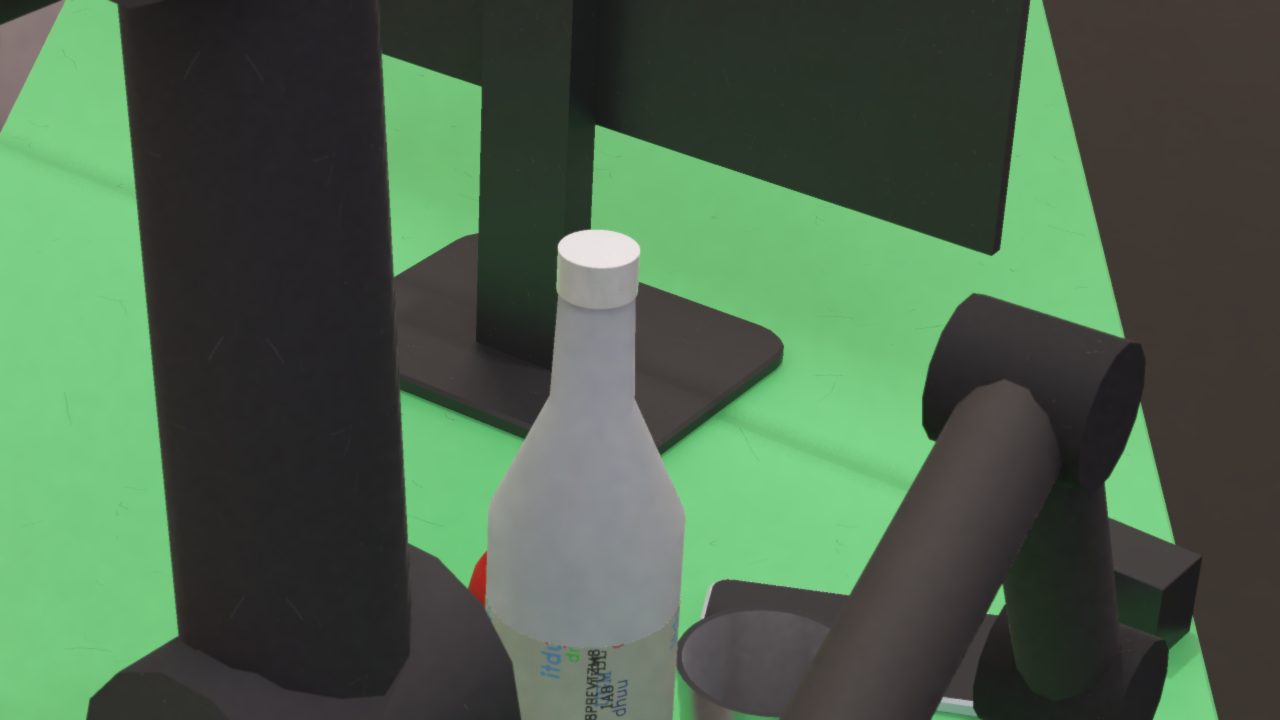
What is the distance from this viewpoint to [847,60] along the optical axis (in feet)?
4.691

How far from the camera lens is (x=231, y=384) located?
0.902 meters

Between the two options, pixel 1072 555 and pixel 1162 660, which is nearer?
pixel 1072 555

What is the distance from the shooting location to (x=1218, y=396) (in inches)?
133.38

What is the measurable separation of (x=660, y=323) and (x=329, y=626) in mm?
710

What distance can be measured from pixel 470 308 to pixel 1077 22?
2821 mm

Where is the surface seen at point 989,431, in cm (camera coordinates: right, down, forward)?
(11.5, 2.3, 97.1)

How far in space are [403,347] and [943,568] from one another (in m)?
0.707

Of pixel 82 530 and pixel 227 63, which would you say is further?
pixel 82 530

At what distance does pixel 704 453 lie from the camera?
1538mm

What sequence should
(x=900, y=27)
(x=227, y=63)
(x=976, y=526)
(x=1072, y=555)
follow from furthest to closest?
(x=900, y=27) > (x=1072, y=555) > (x=976, y=526) > (x=227, y=63)

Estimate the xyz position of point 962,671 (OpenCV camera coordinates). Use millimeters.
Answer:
(149, 144, 1366)

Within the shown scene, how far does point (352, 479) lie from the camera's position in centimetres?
92.6

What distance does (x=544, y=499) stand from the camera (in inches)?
43.58

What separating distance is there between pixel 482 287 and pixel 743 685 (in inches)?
15.46

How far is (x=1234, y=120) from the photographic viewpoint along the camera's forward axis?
4.051 meters

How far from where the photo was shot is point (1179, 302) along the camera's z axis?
11.754 ft
